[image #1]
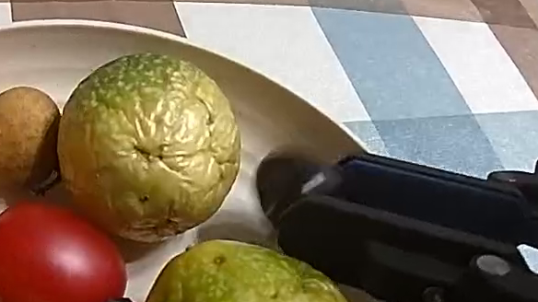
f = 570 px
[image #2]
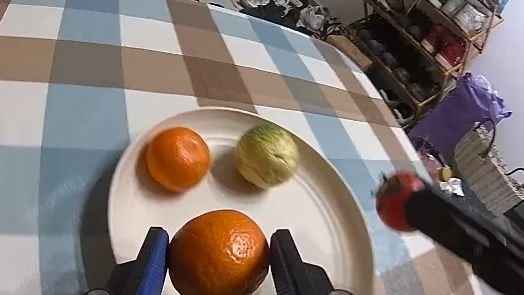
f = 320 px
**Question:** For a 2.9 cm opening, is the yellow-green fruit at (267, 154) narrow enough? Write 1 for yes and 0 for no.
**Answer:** 0

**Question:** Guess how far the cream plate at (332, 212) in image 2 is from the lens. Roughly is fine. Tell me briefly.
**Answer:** Roughly 26 cm.

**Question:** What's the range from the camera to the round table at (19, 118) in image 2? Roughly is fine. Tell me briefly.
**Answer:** 20 cm, roughly.

